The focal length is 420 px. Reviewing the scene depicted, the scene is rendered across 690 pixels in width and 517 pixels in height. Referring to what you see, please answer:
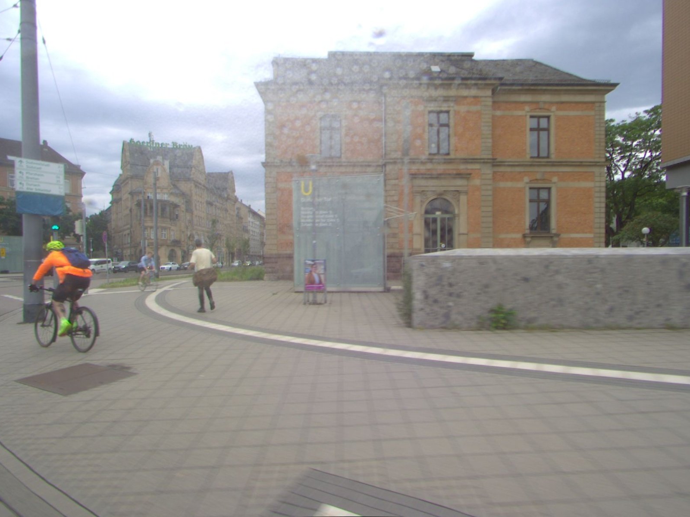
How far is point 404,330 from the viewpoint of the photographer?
25.6 ft

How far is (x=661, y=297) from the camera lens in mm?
7316

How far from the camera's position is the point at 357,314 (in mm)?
9866

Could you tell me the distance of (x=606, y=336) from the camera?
6.96 metres

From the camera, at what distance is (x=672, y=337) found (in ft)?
22.1

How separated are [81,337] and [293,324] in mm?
3651

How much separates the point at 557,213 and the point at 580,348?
21.1 metres

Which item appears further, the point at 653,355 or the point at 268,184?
the point at 268,184

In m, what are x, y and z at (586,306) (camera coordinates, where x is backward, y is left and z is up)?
(-7.49, -4.30, -0.83)

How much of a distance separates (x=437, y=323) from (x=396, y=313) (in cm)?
230

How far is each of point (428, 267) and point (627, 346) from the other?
3.27 meters

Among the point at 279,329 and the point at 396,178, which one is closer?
the point at 279,329

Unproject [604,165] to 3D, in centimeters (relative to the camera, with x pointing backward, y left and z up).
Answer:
(-2468, -1518, 525)

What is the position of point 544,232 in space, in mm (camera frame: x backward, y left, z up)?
(-25014, -11829, 1456)

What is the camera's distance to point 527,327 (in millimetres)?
7590

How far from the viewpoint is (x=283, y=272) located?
2462 centimetres

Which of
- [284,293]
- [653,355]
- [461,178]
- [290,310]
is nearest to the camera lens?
[653,355]

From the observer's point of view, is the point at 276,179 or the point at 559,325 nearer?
the point at 559,325

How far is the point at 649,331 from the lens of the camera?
7.11 metres

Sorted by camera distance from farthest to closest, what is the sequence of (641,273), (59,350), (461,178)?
(461,178) → (641,273) → (59,350)

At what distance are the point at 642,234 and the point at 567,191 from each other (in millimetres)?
12093

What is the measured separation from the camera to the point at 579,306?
7511 mm

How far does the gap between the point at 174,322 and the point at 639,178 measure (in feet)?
181
